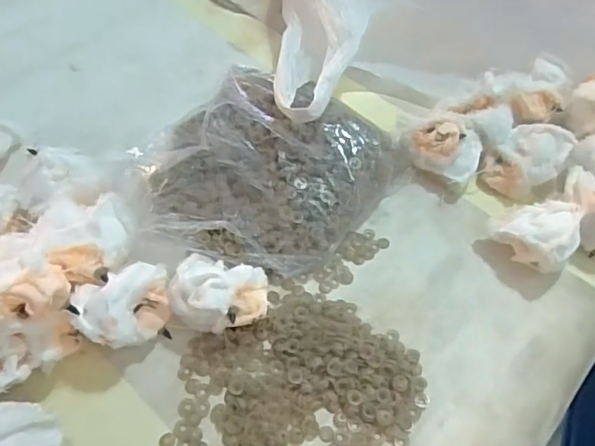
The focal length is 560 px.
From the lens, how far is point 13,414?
0.891 ft

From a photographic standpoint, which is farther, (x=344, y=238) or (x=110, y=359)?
(x=344, y=238)

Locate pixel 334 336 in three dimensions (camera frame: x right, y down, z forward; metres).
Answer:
(0.023, 0.071, 0.348)

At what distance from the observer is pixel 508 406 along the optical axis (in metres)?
0.334

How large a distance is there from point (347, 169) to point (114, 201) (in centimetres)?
15.7

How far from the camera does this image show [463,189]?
426 mm

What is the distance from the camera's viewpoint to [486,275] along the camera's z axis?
38.9cm

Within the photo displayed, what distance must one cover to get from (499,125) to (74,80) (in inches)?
14.26

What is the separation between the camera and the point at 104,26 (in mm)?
525

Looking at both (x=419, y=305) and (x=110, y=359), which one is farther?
(x=419, y=305)

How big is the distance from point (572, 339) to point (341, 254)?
15.9 centimetres

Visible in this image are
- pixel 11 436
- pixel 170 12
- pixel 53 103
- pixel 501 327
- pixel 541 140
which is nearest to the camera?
pixel 11 436

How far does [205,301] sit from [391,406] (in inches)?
4.97

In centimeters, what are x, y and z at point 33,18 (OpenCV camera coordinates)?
(-24.9, -19.3, 51.9)

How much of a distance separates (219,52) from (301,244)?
233mm

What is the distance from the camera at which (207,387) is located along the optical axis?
333 mm

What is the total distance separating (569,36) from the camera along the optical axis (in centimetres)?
46.7

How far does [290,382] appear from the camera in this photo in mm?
329

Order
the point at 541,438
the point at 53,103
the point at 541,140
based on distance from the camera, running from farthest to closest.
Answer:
1. the point at 53,103
2. the point at 541,140
3. the point at 541,438

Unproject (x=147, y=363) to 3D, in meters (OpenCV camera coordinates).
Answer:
(-0.093, 0.087, 0.342)

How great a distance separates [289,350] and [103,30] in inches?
14.33

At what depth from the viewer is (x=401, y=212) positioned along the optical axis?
0.417 meters

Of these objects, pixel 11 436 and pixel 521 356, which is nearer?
pixel 11 436
